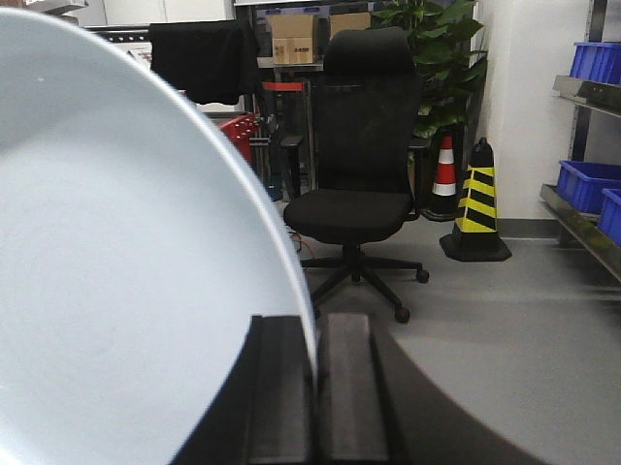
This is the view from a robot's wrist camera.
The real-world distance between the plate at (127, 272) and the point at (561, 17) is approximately 2.7 metres.
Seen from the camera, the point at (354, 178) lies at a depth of 2.2 metres.
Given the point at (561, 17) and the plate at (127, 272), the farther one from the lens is the point at (561, 17).
